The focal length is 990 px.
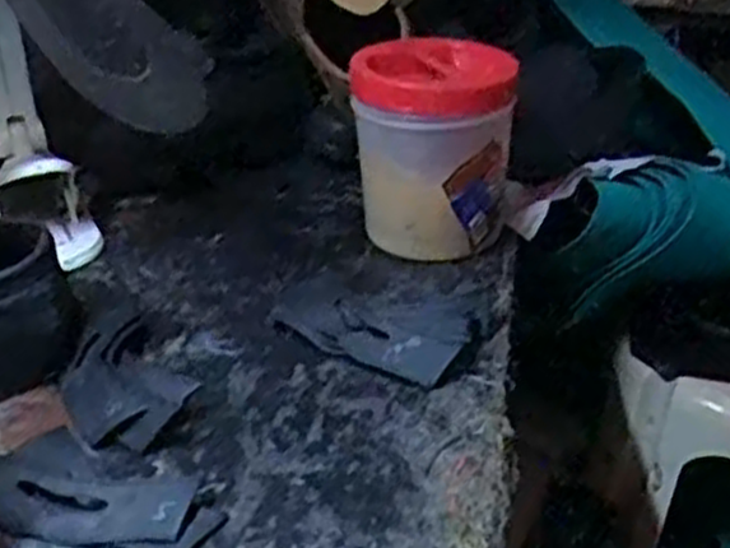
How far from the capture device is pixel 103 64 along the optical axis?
0.66 m

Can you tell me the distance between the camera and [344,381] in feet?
2.01

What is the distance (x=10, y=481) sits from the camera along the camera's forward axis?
52.8 cm

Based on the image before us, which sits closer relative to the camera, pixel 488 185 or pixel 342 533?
pixel 342 533

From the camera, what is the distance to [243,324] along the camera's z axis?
671 millimetres

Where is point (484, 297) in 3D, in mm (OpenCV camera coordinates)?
(79, 16, 654)

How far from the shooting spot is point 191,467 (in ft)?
1.81

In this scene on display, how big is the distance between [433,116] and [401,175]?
0.193 feet

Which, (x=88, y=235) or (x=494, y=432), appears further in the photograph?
(x=88, y=235)

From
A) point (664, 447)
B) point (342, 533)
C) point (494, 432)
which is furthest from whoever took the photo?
point (664, 447)

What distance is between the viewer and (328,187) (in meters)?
0.85

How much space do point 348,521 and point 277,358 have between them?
0.505 feet

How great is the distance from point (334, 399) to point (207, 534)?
0.13 meters

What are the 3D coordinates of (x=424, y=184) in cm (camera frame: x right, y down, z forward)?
(4.2, -6.3, 69.8)

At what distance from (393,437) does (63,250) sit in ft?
1.09

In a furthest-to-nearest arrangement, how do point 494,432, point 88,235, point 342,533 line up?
point 88,235
point 494,432
point 342,533

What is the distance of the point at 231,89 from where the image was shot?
890 mm

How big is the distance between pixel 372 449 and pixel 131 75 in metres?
0.30

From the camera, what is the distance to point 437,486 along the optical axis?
0.53m

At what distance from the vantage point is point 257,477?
1.768 feet

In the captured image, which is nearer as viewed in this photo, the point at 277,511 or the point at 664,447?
the point at 277,511

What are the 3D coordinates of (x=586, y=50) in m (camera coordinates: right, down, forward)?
(0.210, -0.212, 0.932)

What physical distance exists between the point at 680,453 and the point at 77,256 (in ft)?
1.91
